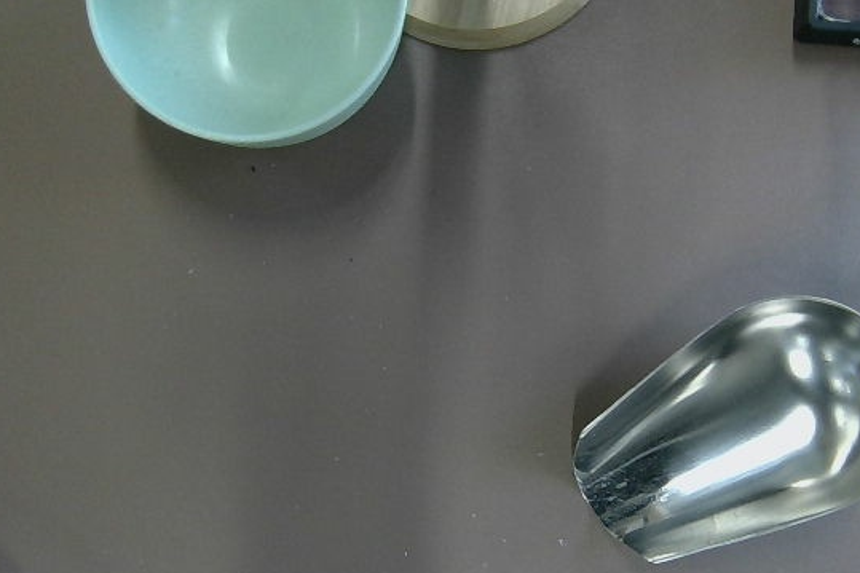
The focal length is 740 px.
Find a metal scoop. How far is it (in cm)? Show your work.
Pixel: (774, 418)
Endpoints: (766, 303), (835, 510)
Span in pixels = sqrt((835 - 766)^2 + (510 - 303)^2) = 218 px
Real span ≈ 9.7 cm
Distance from the camera = focal length * real span / span in pixels = 740 * 9.7 / 218 = 32.9 cm
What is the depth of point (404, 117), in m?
0.361
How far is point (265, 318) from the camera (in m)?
0.358
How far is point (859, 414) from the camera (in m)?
0.316
